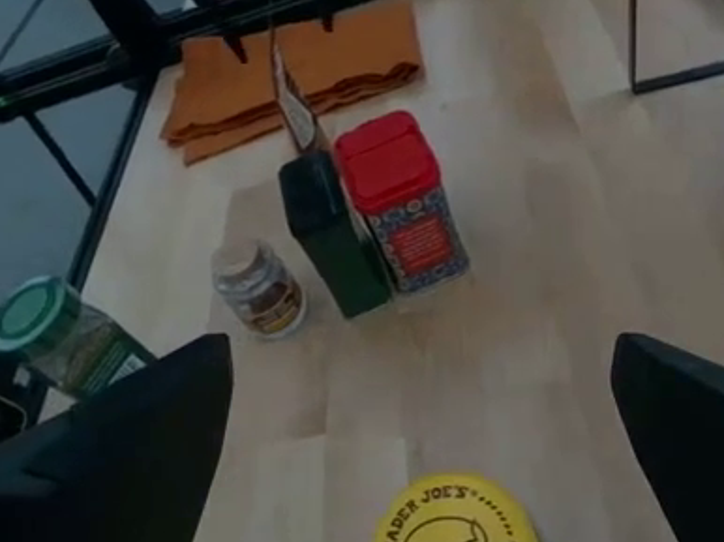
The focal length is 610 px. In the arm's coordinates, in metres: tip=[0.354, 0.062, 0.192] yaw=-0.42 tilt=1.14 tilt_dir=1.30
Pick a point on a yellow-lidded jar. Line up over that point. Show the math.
Yellow-lidded jar: at (449, 533)
Where the gripper would land: (497, 524)
Offset right in the image ≈ -0.014 m
Offset up in the image ≈ -0.001 m
Image right, in the arm's axes = (cos(yaw), sin(yaw)) = (cos(-0.42), sin(-0.42)) = (0.913, -0.408)
Image up, in the arm's axes = (-sin(yaw), cos(yaw)) = (0.408, 0.913)
Move = offset right × image right + offset up × image up = -0.014 × (0.913, -0.408) + (-0.001) × (0.408, 0.913) = (-0.013, 0.005) m
Target = tip + move = (0.354, 0.062) + (-0.013, 0.005) = (0.341, 0.067) m
Length of the move = √((-0.013)² + 0.005²) = 0.014 m
Lined up already (within 0.02 m)? 0.014 < 0.02, so yes
